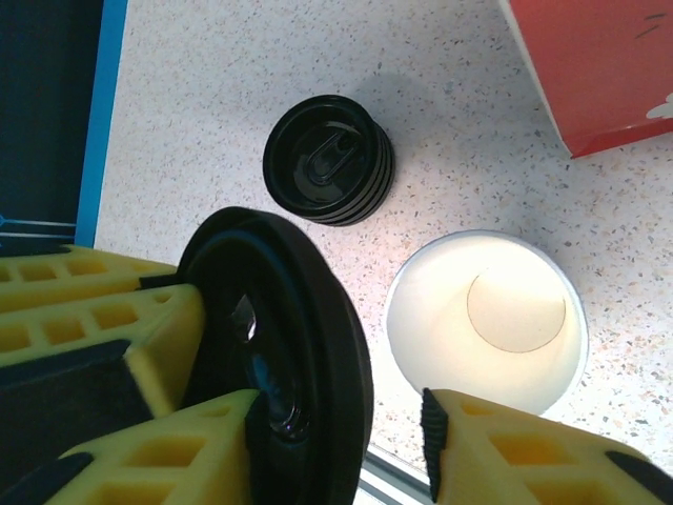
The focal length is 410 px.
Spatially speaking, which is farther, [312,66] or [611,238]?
[312,66]

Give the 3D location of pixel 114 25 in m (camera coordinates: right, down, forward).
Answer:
(-0.303, -0.312, 0.551)

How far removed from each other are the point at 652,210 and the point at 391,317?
16.7 centimetres

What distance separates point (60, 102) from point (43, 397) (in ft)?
2.059

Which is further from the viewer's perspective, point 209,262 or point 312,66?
point 312,66

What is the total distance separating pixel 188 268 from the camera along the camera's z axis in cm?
12.5

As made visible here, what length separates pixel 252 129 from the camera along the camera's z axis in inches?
15.91

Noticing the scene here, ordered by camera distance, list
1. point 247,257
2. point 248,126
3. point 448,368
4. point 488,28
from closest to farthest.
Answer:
point 247,257
point 448,368
point 488,28
point 248,126

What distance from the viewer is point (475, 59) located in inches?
11.37

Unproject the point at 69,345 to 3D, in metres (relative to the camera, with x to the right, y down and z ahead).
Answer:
(-0.060, 0.020, 0.091)

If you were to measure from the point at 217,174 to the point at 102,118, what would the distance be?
0.866ft

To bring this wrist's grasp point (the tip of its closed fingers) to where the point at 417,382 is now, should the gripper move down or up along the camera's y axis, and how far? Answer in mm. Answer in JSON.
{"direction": "down", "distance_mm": 26}

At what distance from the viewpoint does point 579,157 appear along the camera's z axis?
0.254m

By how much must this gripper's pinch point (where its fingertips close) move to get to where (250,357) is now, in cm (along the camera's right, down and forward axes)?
(-2.6, -0.6, 2.3)

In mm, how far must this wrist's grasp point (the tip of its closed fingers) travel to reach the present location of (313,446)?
13

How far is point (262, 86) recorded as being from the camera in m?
0.398

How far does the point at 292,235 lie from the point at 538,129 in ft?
0.771

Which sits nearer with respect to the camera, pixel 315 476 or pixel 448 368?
pixel 315 476

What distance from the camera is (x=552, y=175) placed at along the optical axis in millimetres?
263

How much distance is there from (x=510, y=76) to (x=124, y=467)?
0.304 m

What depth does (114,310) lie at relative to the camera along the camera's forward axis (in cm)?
10.7

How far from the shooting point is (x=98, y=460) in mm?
62

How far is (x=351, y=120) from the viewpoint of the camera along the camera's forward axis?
289 mm

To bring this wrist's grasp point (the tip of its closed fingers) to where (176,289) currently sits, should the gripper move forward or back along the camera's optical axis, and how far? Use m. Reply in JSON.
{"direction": "forward", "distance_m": 0.028}

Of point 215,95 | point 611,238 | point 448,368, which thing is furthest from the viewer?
point 215,95

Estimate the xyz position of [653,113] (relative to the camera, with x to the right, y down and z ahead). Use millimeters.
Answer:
(147, -67, 190)

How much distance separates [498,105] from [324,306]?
9.96 inches
